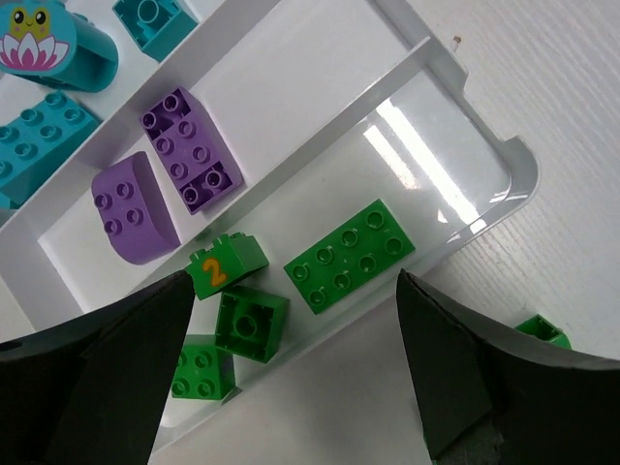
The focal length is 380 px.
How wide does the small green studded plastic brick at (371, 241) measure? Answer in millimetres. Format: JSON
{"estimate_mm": 31}

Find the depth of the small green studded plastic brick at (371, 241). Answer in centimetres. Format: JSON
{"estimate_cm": 19.3}

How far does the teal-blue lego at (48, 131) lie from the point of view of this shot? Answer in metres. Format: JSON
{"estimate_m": 0.214}

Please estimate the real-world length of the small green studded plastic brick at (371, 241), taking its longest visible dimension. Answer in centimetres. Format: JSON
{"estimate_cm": 6.2}

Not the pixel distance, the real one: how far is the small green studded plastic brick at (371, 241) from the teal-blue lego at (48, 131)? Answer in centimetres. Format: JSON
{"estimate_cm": 19.2}

